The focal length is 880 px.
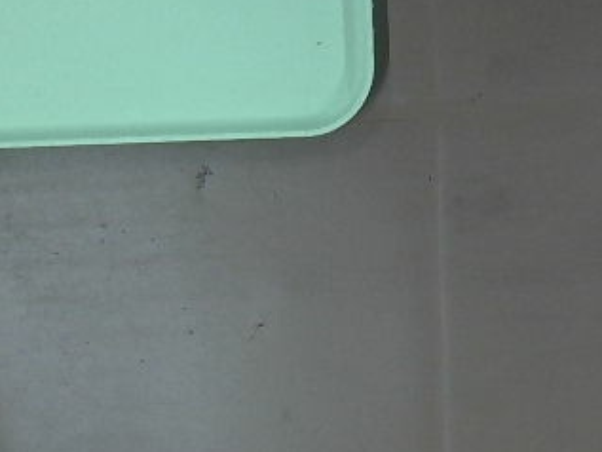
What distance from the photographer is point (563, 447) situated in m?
0.465

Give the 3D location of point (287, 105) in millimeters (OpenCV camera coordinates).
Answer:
(-6, -60, 457)

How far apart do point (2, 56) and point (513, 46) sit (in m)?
0.254

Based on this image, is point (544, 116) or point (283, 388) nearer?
point (544, 116)

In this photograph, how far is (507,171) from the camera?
450mm

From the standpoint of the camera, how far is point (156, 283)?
18.79 inches

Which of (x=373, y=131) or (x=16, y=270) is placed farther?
(x=16, y=270)

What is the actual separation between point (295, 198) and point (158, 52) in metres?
0.098

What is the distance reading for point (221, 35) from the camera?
1.496ft

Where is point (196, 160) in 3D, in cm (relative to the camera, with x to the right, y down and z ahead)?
(-5.3, -3.3, 46.7)

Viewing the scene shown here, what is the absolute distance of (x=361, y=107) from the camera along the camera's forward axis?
0.452 m

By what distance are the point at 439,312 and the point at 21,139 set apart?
0.231 m

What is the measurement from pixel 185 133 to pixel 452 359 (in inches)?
7.17

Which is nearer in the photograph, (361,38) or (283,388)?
(361,38)

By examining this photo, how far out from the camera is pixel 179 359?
48.1cm

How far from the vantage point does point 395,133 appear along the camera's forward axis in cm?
45.4

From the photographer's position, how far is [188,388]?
0.483 meters

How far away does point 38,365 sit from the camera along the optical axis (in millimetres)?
490

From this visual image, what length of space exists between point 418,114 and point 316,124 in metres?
0.052

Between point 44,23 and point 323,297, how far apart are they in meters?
0.193

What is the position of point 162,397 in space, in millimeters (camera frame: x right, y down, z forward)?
(-75, 94, 485)
